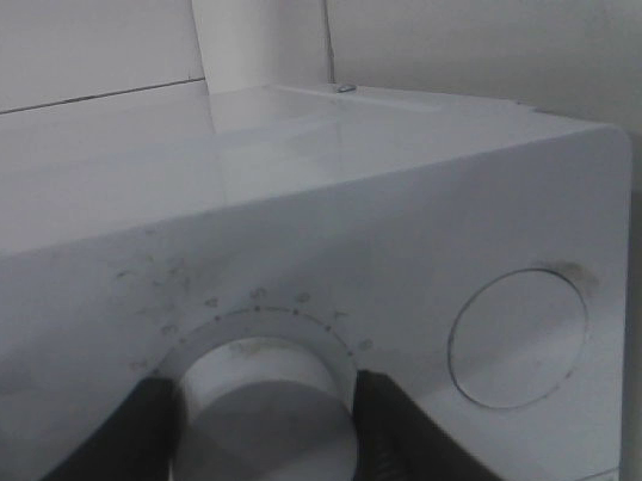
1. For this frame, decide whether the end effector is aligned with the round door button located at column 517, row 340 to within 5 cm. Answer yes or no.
No
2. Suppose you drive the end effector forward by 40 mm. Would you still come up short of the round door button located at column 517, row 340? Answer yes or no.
No
